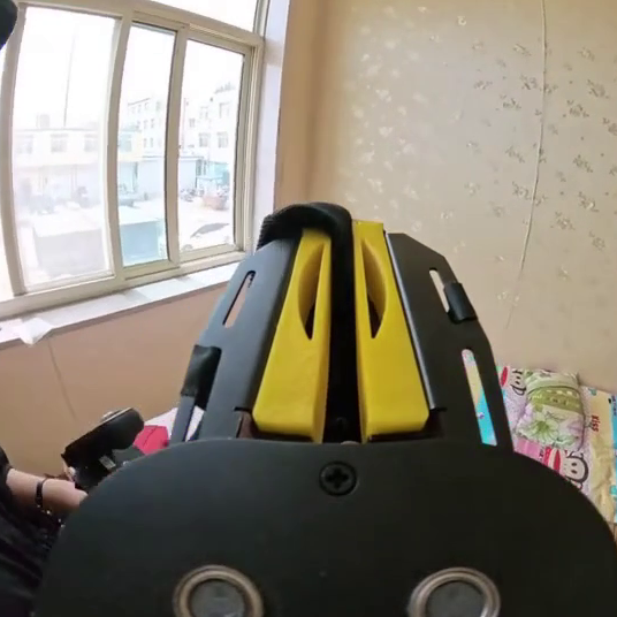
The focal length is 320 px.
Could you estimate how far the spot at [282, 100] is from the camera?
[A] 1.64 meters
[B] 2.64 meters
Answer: A
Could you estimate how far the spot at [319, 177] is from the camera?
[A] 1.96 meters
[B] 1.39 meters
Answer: A
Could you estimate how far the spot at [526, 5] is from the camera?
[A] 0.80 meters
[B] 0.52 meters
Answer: A
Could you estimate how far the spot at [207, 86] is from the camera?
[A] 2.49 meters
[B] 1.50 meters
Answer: B
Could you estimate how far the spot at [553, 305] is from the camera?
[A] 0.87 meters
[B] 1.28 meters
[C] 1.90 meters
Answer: B
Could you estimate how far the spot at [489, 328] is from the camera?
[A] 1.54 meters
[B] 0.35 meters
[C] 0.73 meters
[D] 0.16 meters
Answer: A
